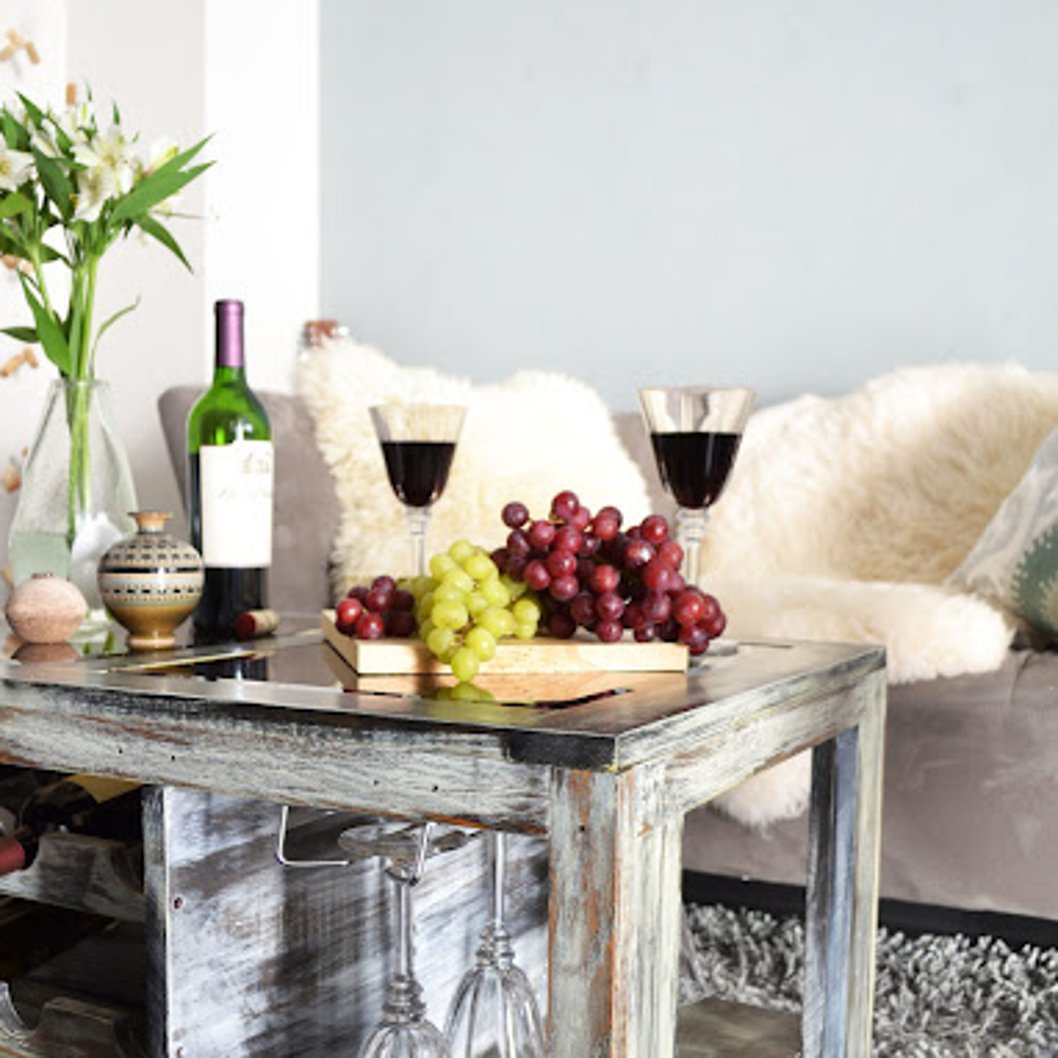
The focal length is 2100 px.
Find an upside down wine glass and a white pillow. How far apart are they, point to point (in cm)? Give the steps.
Upside down wine glass: pixel (499, 1023), depth ~ 151.9 cm
White pillow: pixel (488, 455), depth ~ 252.1 cm
Gap in the image plane ~ 48.6 cm
Depth gap = 252.1 - 151.9 = 100.2 cm
Straight-line distance = sqrt(gap in the image plane**2 + depth gap**2) = sqrt(48.6**2 + 100.2**2) = 111.4 cm
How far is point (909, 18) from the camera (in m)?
2.802
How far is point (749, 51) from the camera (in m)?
2.913
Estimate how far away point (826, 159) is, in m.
2.871
